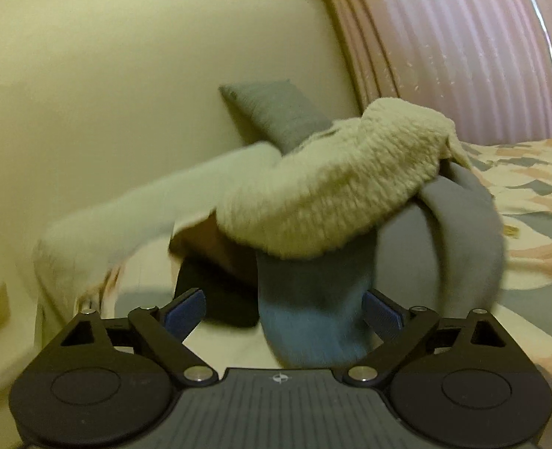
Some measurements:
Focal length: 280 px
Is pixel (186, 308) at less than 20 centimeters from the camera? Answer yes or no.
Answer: Yes.
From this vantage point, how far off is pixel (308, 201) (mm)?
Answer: 243 millimeters.
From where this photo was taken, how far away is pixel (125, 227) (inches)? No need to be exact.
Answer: 23 inches.
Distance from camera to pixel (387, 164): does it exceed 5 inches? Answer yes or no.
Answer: Yes.
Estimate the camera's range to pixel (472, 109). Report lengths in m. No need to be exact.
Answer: 1.38 meters.
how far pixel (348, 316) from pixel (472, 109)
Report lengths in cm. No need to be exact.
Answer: 189 centimeters.
